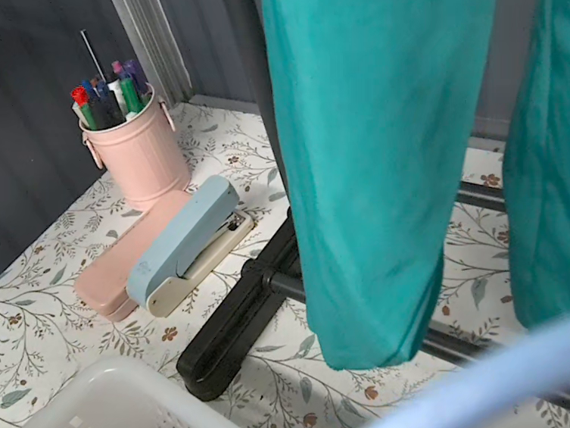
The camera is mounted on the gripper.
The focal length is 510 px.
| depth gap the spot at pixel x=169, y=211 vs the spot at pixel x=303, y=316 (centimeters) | 11.8 |
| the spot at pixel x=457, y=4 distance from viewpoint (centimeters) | 13.1 |
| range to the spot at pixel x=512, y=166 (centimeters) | 23.0 |
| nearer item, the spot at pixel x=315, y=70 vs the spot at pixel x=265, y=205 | spot at pixel x=315, y=70 |
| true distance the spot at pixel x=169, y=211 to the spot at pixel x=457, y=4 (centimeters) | 49.3 |
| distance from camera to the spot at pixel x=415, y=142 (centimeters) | 13.9 |
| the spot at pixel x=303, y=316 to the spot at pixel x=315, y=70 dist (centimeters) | 36.2 |
